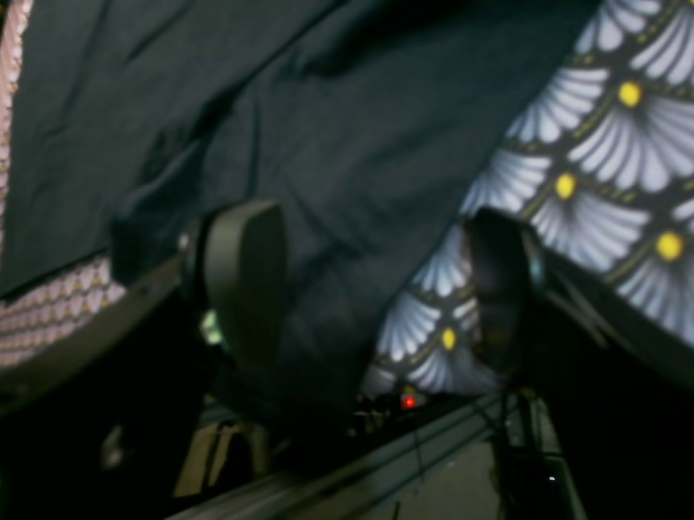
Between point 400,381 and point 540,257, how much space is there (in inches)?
2.75

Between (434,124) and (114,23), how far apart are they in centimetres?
32.3

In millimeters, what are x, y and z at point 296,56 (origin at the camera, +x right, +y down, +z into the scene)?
(-22, -92, 181)

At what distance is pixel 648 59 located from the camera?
0.301 ft

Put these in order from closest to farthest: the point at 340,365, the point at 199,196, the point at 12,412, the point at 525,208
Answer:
the point at 12,412
the point at 525,208
the point at 340,365
the point at 199,196

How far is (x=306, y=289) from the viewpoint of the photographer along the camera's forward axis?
16.1 centimetres

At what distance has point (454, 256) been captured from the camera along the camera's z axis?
4.76 inches

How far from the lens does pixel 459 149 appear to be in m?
0.123

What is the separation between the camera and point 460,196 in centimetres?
12.1

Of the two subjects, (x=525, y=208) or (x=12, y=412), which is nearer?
(x=12, y=412)

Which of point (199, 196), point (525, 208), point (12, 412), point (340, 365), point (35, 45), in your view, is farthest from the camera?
point (35, 45)

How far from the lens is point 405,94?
0.459 ft

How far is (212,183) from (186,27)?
0.108 metres

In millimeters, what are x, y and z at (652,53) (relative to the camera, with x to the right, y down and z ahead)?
(75, -51, 91)

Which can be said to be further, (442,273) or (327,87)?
(327,87)

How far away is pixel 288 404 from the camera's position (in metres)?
0.166

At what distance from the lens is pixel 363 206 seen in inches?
5.78

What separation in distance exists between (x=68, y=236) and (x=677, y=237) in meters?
0.402

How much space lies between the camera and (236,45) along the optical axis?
0.213m

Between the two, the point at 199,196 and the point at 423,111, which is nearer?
the point at 423,111

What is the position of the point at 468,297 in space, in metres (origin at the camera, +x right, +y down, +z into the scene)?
(0.036, 0.011, 0.116)

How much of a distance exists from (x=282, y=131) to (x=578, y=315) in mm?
153

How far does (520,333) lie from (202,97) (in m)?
0.219
